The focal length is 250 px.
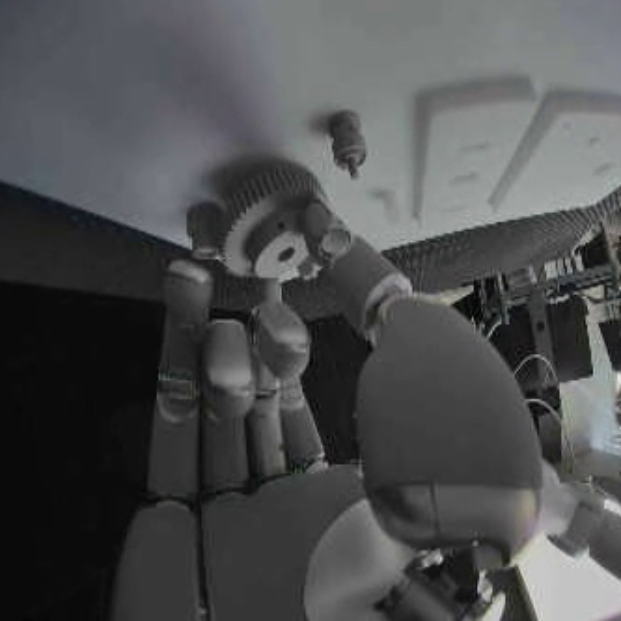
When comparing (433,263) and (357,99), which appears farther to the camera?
(433,263)

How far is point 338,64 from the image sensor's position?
6.8 cm

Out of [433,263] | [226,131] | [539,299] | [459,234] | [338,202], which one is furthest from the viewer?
[539,299]

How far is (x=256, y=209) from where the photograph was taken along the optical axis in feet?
0.36

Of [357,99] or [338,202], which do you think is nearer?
[357,99]

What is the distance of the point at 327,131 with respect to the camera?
96 mm

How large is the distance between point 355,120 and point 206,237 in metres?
0.09

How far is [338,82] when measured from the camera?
7.5 centimetres

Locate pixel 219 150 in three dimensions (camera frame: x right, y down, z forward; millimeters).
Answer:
(-39, -54, 96)

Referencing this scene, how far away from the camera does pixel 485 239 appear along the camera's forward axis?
26.0cm

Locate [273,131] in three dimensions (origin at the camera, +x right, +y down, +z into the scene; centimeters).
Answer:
(-1.6, -5.8, 9.2)

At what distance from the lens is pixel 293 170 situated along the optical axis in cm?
11.2

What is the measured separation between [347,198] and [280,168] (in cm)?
5.4

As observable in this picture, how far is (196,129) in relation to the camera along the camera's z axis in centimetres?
8.2

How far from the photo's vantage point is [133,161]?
0.281 ft

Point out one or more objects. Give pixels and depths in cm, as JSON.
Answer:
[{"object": "round toothed gear", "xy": [278, 234], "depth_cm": 11.6}, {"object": "board", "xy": [262, 45], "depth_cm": 5.9}, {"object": "small peg", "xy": [345, 144], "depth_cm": 8.7}]

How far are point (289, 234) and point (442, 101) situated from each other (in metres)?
0.08

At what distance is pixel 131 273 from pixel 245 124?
0.17 meters
